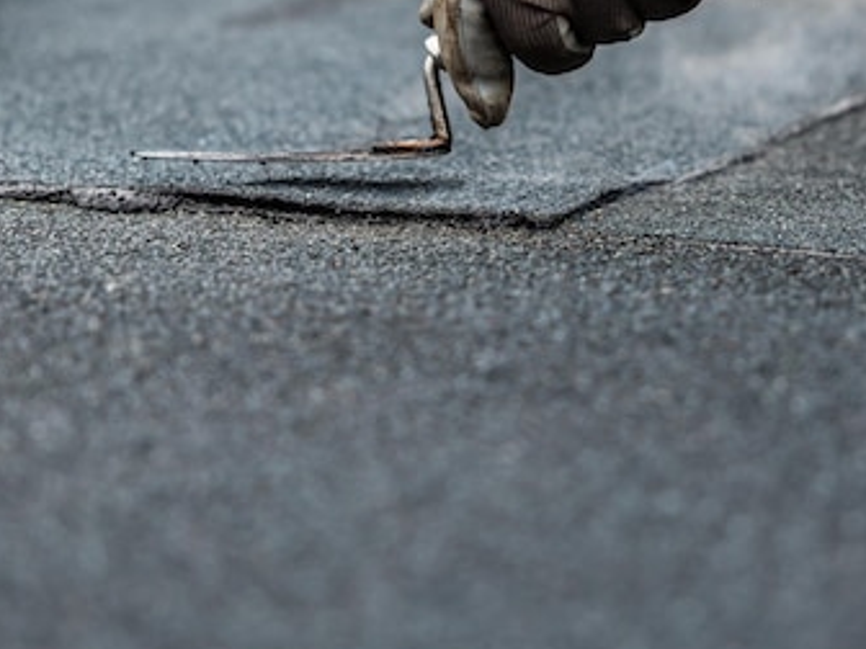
Q: camera to the metal scraper tool at column 341, row 155 distance pls
Answer in cm.
A: 114.5 centimetres.
Q: What's the distance from my viewpoint to the spot at pixel column 387, row 387 in cm?
A: 93.8 centimetres.
Q: i need the depth for the spot at pixel column 19, row 356
Answer in cm.
A: 95.8 centimetres.
Q: How far back from the lens is the spot at pixel column 661, row 539 in cm?
A: 85.5 centimetres.
